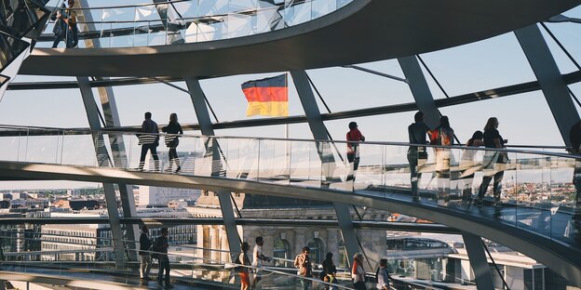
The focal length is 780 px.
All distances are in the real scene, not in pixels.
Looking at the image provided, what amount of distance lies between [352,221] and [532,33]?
8901 millimetres

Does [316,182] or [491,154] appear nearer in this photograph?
[491,154]

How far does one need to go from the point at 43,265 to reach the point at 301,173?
10.3 meters

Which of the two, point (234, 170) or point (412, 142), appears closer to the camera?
point (412, 142)

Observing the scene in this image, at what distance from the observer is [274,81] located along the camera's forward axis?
946 inches

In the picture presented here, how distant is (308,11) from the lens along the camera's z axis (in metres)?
17.5

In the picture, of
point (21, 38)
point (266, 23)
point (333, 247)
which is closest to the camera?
point (21, 38)

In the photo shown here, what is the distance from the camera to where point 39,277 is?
78.5 ft

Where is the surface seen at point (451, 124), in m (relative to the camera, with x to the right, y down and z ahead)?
(4.03, -0.53, 19.69)

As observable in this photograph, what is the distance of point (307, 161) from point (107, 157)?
677cm

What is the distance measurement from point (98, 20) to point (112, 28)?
1661 mm

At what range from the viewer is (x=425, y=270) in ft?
68.8

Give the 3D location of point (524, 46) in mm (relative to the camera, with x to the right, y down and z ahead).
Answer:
(4849, -2034, 16234)

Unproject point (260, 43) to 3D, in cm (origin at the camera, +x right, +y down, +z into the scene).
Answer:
(-71, -240, 1844)

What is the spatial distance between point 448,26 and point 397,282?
874cm

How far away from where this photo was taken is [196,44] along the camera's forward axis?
2012 centimetres

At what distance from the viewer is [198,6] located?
2338 centimetres

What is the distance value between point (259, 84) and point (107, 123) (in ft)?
19.5

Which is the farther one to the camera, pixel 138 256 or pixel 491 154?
pixel 138 256

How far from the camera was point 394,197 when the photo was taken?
16.1 meters

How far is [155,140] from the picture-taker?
22.1 m

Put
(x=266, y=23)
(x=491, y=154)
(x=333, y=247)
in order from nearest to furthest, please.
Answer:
1. (x=491, y=154)
2. (x=266, y=23)
3. (x=333, y=247)

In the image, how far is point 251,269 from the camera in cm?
1830
